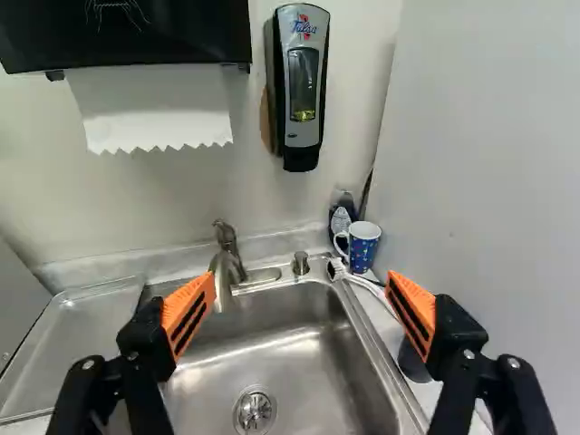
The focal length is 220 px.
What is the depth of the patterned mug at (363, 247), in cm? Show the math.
Real size: about 12.0 cm
Endpoints: (349, 226), (373, 260)
Apparent size = sqrt((373 - 349)^2 + (260 - 226)^2) = 42 px
Distance = focal length * real size / apparent size = 220 * 12.0 / 42 = 62.9 cm
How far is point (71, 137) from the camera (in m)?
0.437
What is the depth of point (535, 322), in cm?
28.1
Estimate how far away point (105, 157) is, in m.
0.474
